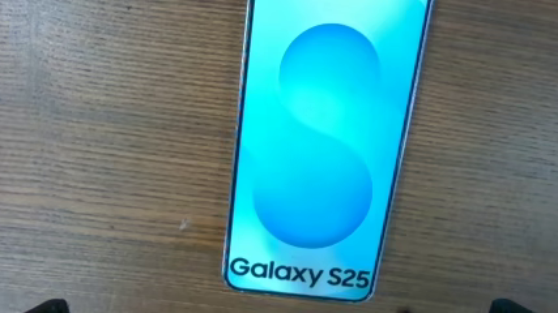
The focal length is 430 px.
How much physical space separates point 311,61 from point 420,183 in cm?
7.4

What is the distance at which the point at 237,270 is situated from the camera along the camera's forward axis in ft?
0.622

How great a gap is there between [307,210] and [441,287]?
3.16 inches

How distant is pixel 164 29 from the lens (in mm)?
174

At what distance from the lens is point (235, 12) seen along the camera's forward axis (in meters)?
0.173

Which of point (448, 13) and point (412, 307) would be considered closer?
point (448, 13)

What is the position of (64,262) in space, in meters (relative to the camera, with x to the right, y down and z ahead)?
(-0.100, 0.050, 0.195)

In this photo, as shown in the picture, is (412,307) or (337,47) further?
(412,307)

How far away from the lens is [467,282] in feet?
0.665

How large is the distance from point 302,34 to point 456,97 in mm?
73

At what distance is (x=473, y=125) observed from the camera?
0.610 feet

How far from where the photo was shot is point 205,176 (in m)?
0.188

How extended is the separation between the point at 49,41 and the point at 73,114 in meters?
0.030

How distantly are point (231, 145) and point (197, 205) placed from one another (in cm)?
3.2

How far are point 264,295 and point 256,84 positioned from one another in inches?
3.94

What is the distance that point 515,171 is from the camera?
19.1cm

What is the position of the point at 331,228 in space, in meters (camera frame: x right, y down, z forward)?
(0.023, 0.032, 0.186)

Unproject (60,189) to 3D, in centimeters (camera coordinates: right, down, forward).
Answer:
(-9.7, 1.5, 18.7)

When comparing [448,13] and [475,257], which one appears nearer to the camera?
[448,13]

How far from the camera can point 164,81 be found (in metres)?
0.178

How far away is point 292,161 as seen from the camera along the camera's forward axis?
0.587 ft
